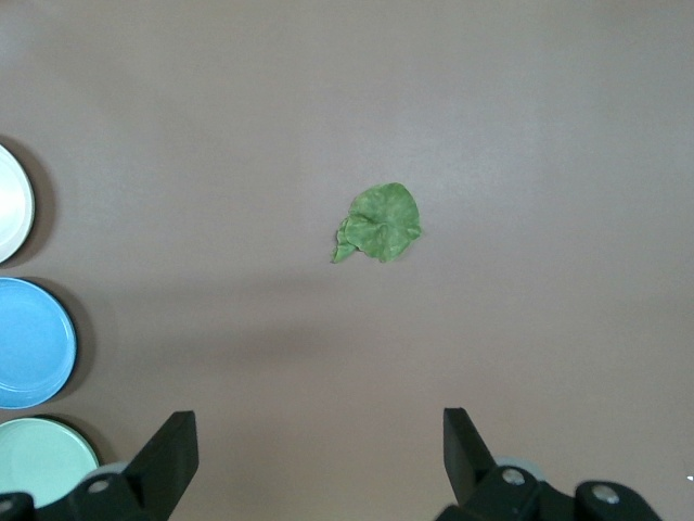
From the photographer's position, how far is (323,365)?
0.63 m

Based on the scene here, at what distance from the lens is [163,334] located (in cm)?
62.9

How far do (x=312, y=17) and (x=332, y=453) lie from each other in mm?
636

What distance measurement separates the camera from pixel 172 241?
2.011 ft

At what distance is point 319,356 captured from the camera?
2.062ft

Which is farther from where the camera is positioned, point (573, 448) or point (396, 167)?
point (573, 448)

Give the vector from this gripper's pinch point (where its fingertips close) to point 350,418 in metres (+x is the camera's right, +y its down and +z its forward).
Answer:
(0.013, 0.178, 0.475)

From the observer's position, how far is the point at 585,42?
0.57m

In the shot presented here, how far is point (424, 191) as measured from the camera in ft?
1.96

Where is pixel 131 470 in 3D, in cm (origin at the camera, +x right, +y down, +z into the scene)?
(-6.0, 5.7, 11.4)

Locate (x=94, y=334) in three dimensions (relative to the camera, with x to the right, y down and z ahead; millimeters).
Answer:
(-387, 110, 632)

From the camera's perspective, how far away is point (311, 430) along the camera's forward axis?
642mm

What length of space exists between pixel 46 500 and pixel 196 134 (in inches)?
24.25

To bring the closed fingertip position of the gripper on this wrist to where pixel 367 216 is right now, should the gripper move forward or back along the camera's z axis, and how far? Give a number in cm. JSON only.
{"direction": "forward", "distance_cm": 43.5}

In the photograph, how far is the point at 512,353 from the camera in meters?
0.62

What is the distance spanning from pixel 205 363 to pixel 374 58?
1.660ft

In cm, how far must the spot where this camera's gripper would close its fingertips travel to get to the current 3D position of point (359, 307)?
45.6

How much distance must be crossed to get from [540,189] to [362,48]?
31.8cm

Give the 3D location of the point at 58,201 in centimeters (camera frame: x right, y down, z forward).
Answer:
(-42.7, -8.9, 60.9)

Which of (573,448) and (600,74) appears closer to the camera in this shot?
(600,74)

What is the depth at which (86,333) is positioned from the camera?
0.63 meters

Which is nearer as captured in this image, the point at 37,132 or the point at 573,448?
the point at 37,132

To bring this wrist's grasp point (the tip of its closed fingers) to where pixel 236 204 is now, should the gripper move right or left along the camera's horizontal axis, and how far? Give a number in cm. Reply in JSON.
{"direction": "left", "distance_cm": 15.2}

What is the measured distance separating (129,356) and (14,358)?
0.17 metres

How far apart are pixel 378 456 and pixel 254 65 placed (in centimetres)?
60.4
